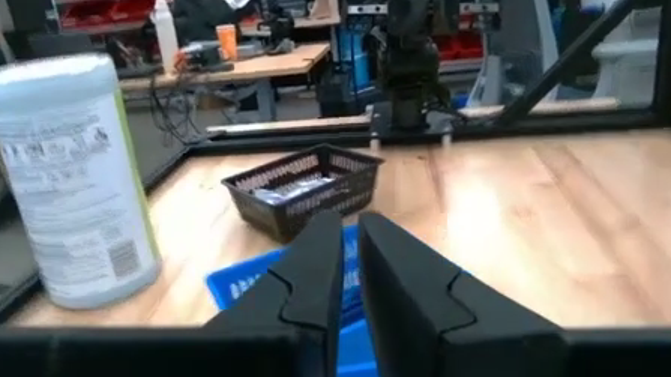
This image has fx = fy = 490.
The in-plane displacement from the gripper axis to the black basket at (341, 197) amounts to 0.025 meters to the right and 0.173 meters down.
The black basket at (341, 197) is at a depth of 0.531 meters.
